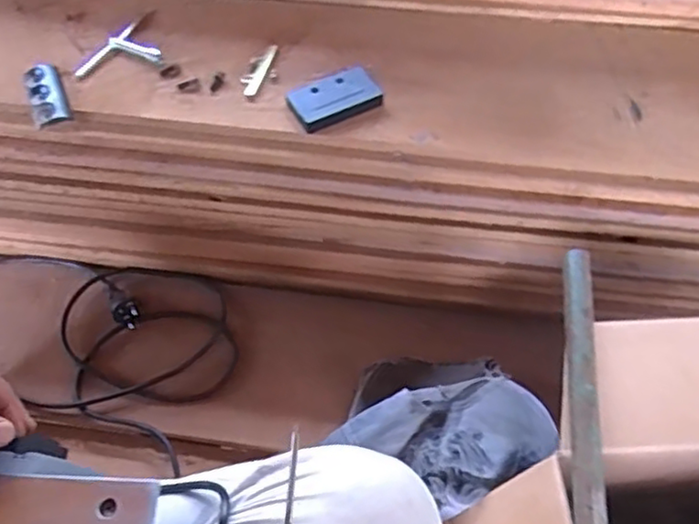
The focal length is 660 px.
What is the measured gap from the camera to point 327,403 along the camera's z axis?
70.7 cm

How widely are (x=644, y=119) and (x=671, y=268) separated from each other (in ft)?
0.50

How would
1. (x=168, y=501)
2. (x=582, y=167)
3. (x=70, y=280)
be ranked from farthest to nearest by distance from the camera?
(x=70, y=280) → (x=582, y=167) → (x=168, y=501)

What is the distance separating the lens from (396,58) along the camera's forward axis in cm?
69.3

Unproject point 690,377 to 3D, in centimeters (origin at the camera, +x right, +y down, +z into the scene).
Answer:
(25.6, 8.9, 50.2)

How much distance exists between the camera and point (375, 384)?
2.206 feet

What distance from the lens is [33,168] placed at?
0.65 meters

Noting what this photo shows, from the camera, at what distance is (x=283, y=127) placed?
0.62 metres

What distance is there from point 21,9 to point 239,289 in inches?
14.43

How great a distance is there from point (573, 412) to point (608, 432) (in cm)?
3.7

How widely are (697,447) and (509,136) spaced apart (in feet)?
1.00

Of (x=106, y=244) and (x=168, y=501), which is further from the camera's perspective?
(x=106, y=244)

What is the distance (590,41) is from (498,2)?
10.1 cm

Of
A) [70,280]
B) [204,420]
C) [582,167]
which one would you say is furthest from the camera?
[70,280]

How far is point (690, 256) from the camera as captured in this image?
2.153 ft

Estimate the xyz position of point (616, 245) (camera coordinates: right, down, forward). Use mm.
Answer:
(259, -13, 658)

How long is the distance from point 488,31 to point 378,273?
27.0 cm

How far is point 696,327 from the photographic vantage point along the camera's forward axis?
51.8 cm

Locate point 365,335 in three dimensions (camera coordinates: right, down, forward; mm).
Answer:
(18, 85, 742)

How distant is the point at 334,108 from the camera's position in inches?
24.40

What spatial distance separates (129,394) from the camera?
26.83 inches

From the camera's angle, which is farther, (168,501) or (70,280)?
(70,280)
